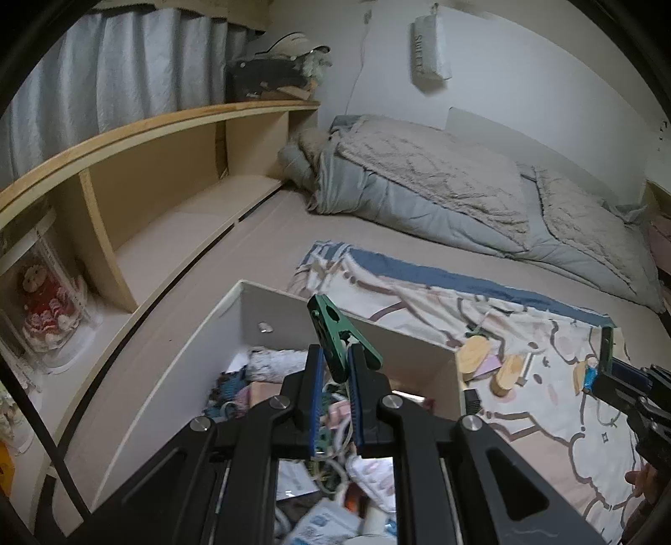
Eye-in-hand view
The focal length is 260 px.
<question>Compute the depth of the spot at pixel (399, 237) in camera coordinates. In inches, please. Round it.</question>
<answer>around 27 in</answer>
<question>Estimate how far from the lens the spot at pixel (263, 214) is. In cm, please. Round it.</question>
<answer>around 69 cm</answer>
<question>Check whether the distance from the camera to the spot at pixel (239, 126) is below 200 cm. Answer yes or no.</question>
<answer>yes</answer>
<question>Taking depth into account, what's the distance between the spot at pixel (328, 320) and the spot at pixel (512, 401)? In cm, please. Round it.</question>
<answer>around 39 cm</answer>
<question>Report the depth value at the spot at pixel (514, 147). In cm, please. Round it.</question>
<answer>around 82 cm</answer>
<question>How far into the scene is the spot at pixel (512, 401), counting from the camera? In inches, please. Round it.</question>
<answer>around 13 in</answer>
